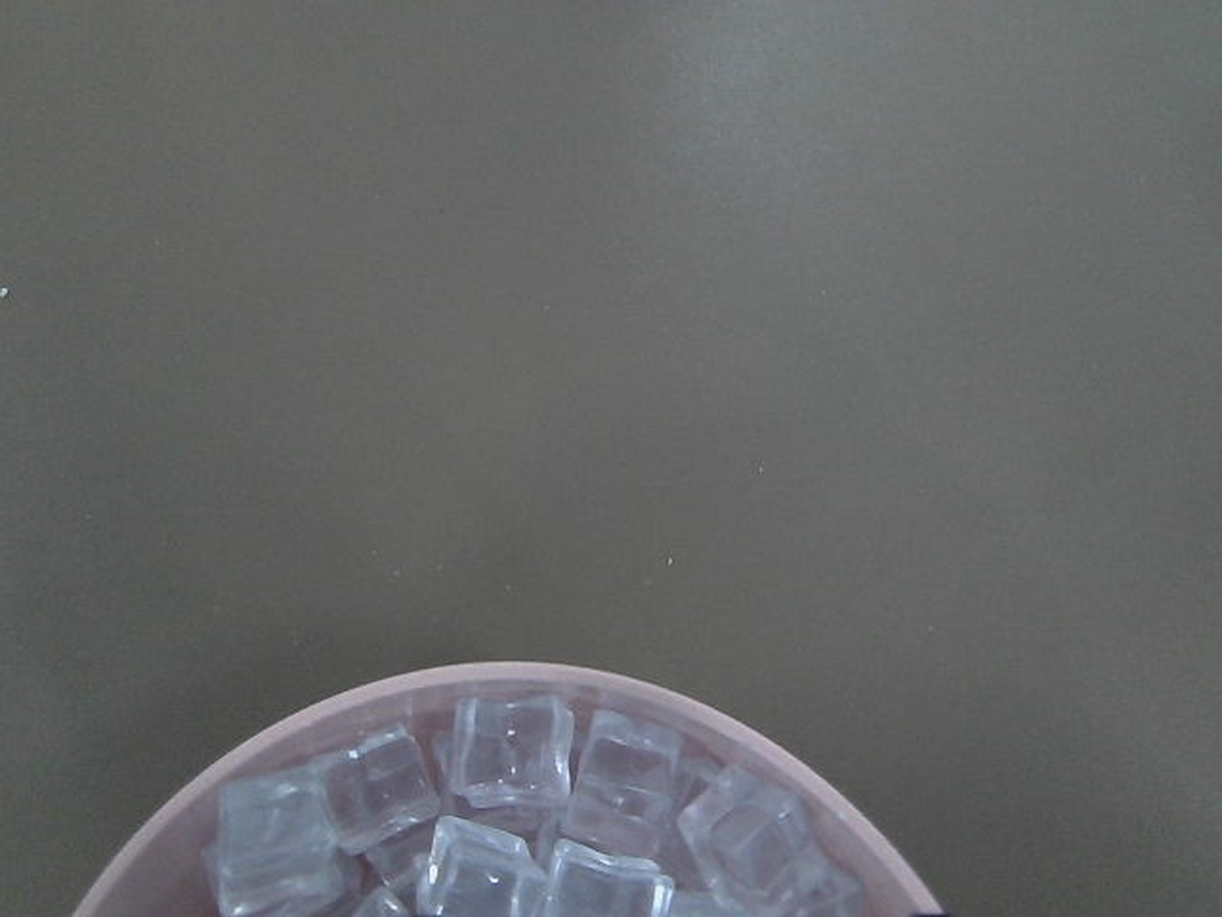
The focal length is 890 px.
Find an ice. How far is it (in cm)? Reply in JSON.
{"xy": [621, 807], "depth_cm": 19.8}
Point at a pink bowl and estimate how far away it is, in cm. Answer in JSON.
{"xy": [155, 877], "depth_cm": 18.0}
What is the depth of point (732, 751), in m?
0.193
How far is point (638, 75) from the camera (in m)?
0.326
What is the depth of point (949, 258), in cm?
30.2
